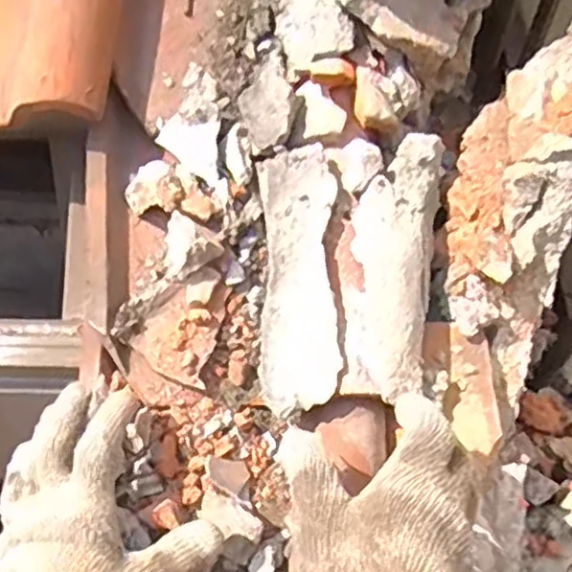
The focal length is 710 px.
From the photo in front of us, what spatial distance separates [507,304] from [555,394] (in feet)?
0.704

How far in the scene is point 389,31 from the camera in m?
0.537

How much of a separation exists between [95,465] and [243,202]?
22.9cm

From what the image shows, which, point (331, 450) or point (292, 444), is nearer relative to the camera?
point (292, 444)

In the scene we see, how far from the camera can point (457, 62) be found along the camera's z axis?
59.3 cm

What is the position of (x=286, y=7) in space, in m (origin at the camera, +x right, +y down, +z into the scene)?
(-0.001, -0.216, 0.565)

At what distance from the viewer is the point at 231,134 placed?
549 mm

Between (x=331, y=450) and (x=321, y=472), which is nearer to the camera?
(x=321, y=472)

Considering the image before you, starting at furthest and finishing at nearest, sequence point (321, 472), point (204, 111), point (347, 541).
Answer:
point (204, 111)
point (321, 472)
point (347, 541)

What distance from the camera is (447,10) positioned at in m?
0.555

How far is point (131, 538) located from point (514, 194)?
36.6cm

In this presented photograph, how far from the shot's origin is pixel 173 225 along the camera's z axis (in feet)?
1.721

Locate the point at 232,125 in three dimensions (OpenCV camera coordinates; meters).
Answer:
(-0.042, -0.124, 0.554)

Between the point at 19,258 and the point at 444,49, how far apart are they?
1.027m

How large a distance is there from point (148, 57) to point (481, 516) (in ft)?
1.422

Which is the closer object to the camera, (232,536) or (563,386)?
(232,536)

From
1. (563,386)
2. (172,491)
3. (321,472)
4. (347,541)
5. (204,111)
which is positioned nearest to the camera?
(347,541)

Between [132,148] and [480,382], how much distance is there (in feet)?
1.042

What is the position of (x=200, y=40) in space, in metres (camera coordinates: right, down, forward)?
(-0.069, -0.195, 0.577)

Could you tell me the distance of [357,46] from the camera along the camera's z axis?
0.557 metres

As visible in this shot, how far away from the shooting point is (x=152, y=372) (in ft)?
1.673

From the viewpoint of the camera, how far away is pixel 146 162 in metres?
0.548

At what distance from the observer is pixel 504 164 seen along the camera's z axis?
1.842 ft
